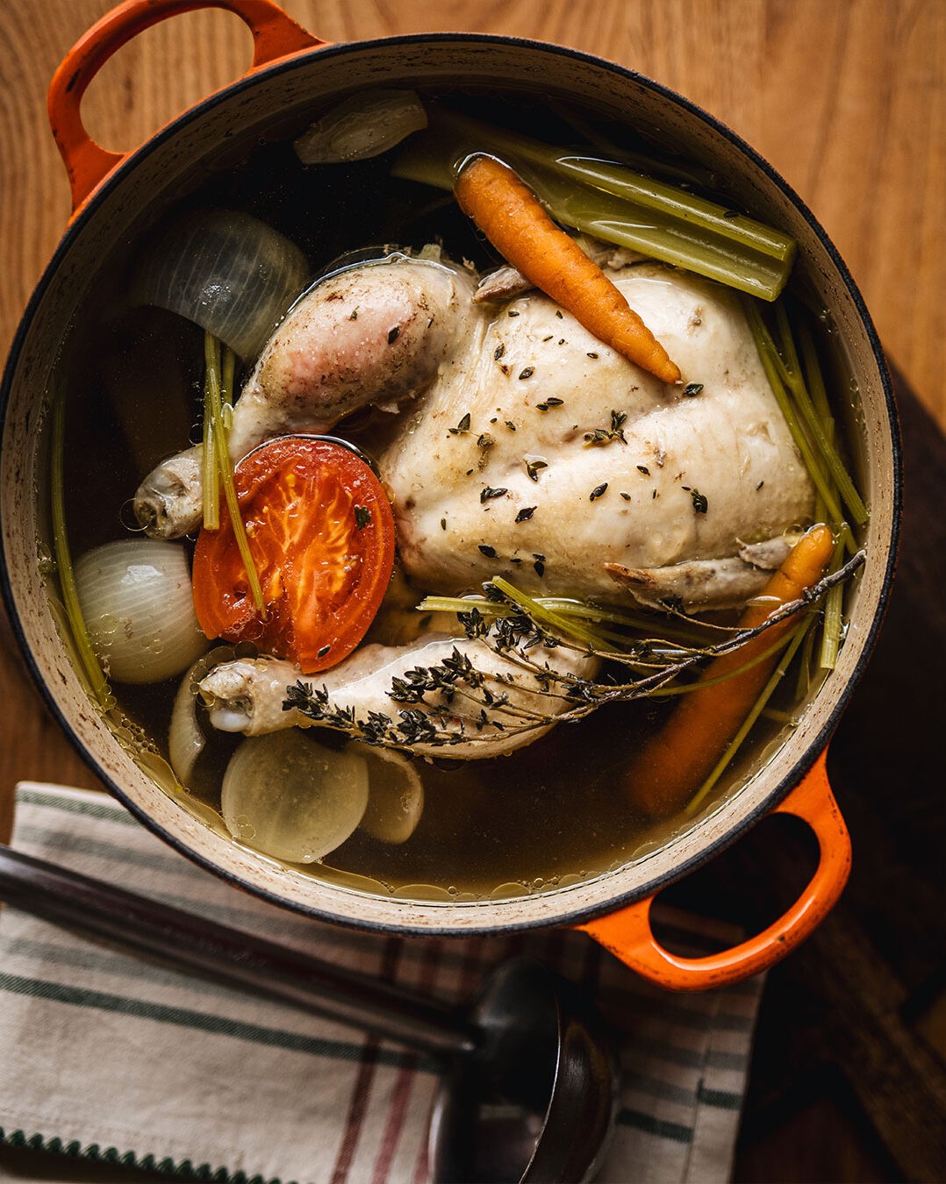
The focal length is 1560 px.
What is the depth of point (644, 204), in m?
0.458
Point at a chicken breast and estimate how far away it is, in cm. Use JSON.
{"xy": [597, 452], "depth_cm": 43.7}
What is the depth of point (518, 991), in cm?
50.1
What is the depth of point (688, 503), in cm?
43.5
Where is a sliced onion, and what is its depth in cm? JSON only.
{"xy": [224, 276], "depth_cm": 46.0}
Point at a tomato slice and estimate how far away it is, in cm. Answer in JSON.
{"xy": [300, 554], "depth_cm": 46.0}
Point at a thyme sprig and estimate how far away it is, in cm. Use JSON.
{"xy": [534, 675], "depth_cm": 44.5}
